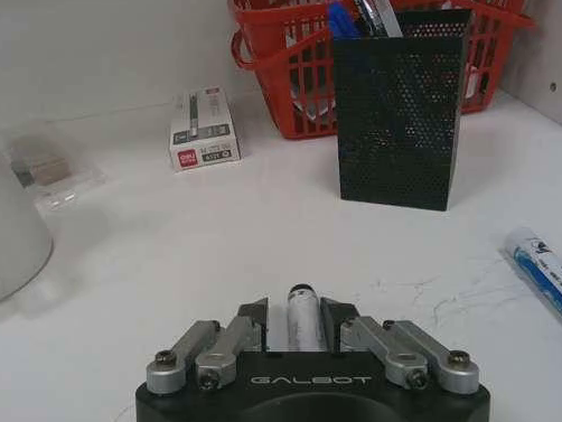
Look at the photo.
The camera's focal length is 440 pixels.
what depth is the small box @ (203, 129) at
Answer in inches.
The small box @ (203, 129) sits about 15.3 in away.

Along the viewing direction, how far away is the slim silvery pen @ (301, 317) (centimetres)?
Around 20.6 cm.

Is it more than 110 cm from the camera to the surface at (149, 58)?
no

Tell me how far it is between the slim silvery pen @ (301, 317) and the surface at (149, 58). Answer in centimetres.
Around 40.1 cm, point to point.

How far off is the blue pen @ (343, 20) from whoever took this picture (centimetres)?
Approximately 24.5 cm.

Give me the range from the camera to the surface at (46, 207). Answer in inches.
It's about 13.8 in away.

